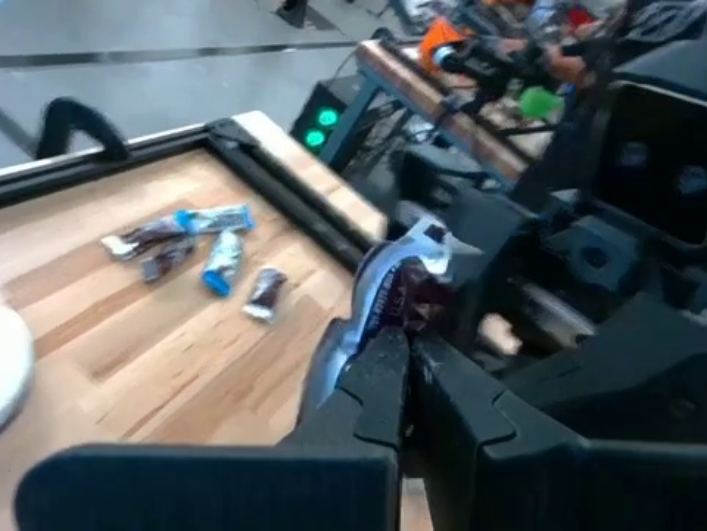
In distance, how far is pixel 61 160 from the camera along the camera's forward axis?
0.494 m

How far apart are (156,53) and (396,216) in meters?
2.803

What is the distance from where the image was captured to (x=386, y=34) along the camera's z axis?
1793 millimetres

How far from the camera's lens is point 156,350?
1.371 ft

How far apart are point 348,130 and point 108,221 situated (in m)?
1.374

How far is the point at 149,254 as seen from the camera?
1.586 ft

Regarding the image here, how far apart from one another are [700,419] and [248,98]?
2915mm

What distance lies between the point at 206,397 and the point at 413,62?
1.597 meters

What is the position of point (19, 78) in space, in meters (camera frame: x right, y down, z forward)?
(-1.288, -0.720, 1.867)

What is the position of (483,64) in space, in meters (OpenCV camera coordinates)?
(0.414, -0.637, 1.498)

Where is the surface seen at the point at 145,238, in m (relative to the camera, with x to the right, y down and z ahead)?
(-0.209, -0.027, 0.485)

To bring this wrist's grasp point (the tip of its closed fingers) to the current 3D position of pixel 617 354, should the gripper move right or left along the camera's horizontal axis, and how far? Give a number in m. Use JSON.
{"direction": "right", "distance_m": 0.053}

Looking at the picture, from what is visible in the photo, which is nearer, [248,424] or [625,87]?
[625,87]

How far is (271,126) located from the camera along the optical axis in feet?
2.642

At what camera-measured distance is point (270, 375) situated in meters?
0.463

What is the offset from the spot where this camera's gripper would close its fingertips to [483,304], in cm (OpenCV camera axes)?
(3.0, -0.7, 4.7)

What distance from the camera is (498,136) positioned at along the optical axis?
163.7 cm

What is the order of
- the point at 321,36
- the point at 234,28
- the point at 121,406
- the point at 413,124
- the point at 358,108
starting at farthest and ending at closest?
the point at 321,36 → the point at 234,28 → the point at 413,124 → the point at 358,108 → the point at 121,406

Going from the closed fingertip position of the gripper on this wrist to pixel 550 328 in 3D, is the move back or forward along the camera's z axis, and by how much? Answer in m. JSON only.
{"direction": "forward", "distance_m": 0.047}

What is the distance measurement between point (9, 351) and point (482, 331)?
0.322 meters

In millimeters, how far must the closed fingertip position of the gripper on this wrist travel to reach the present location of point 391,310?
11

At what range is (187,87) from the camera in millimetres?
2482

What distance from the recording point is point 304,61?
3681 millimetres

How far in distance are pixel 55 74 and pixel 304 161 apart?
70.21 inches

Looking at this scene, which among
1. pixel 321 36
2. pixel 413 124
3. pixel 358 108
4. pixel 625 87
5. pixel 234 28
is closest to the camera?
pixel 625 87

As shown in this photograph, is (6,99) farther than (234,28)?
No

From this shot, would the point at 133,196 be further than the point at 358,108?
No
